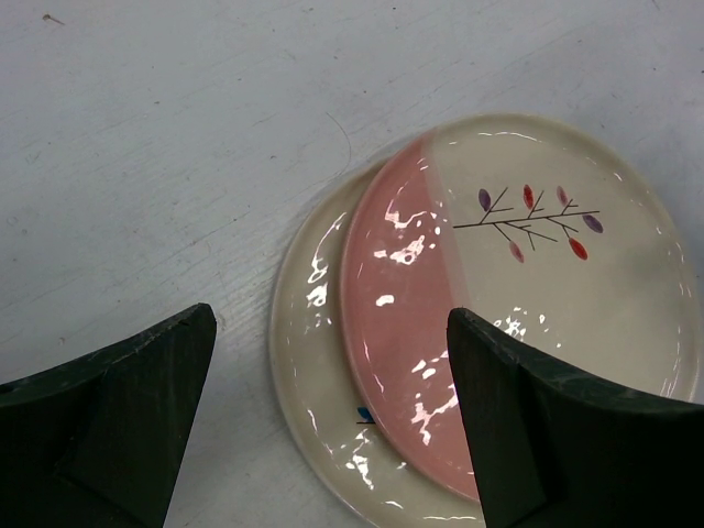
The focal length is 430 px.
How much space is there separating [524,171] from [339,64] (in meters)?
0.127

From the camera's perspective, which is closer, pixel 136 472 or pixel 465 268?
pixel 136 472

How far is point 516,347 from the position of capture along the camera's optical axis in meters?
0.104

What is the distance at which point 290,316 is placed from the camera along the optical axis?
0.706 feet

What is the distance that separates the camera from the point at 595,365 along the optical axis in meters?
0.241

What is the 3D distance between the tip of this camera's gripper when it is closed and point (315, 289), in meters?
0.070

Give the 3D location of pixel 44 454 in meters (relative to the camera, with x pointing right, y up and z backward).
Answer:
(-0.048, -0.030, -0.068)

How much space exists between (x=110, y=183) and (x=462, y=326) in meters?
0.182

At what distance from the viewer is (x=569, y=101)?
0.991 feet

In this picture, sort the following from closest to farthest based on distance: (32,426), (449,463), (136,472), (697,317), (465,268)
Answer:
(32,426) < (136,472) < (449,463) < (465,268) < (697,317)

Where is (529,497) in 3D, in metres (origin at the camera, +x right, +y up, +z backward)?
(0.036, -0.044, -0.083)

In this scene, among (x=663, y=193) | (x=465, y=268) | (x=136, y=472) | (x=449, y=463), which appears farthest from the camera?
(x=663, y=193)

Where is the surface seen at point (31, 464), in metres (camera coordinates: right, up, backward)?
(-0.048, -0.030, -0.065)

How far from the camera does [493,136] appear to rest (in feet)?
0.819

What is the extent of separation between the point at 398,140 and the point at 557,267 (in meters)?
0.118

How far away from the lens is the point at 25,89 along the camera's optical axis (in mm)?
210

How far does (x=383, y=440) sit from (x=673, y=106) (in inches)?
13.26

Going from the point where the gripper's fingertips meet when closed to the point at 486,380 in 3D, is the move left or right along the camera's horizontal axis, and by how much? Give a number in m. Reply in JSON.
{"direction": "right", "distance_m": 0.041}

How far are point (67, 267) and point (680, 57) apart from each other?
1.493 ft

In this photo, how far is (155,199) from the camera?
0.707 ft

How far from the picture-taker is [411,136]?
0.860ft

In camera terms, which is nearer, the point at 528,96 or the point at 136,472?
the point at 136,472

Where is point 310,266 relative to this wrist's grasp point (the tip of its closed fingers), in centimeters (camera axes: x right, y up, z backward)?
(-1.2, 1.7, -7.2)

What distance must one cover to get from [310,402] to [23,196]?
6.57 inches

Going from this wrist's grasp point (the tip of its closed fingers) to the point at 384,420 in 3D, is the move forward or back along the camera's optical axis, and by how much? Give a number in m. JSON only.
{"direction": "forward", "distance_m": 0.050}

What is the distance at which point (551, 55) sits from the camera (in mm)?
307

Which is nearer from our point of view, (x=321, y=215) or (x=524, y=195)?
(x=321, y=215)
